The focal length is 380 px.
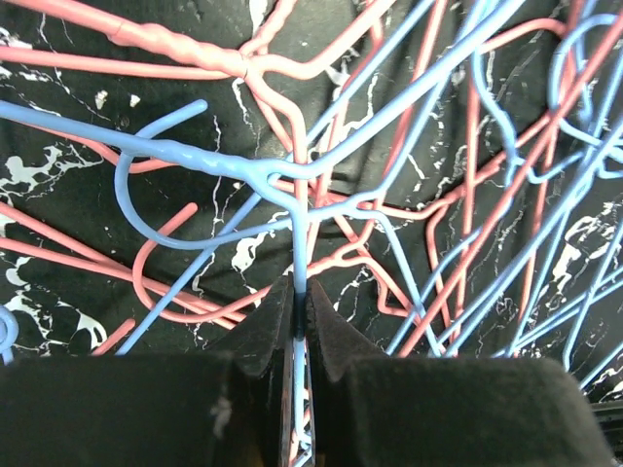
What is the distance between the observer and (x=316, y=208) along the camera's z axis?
0.164 meters

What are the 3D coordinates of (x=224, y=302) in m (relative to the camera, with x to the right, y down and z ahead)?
(-0.043, 0.036, 0.207)

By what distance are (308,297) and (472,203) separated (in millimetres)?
119

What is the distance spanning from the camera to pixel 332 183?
0.604 ft

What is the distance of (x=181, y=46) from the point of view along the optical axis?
13.5 centimetres

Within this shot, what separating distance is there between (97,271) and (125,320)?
38 millimetres

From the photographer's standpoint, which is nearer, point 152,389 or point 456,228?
point 152,389

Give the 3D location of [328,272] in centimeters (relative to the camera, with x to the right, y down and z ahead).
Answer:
(1.3, 2.0, 21.3)

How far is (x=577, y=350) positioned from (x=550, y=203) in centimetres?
18.1

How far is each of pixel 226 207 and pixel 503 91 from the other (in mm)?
143

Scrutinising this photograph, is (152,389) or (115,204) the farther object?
(115,204)

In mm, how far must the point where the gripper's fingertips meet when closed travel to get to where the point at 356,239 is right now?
51

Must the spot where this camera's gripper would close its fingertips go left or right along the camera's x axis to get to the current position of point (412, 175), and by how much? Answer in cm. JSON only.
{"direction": "right", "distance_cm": 5.6}

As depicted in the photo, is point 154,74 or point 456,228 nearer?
point 154,74

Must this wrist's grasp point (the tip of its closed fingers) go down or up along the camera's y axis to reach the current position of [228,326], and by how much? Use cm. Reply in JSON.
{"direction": "down", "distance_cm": 3.1}

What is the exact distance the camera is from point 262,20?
14.2 cm

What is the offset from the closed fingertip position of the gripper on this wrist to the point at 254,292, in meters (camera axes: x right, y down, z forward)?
(-0.025, 0.012, 0.058)

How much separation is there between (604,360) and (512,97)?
0.994 ft

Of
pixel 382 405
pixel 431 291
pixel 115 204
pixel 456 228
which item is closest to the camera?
pixel 382 405

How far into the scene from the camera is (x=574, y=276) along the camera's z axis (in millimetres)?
272

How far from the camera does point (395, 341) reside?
235 millimetres

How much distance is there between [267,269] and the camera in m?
0.202

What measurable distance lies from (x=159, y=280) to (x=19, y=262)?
0.059 metres

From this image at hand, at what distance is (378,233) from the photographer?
207mm

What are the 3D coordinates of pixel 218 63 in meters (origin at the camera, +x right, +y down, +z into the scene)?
(-0.032, -0.064, 0.140)

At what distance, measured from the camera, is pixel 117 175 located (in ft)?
0.435

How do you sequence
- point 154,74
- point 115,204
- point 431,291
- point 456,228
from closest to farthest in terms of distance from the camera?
point 154,74 → point 115,204 → point 456,228 → point 431,291
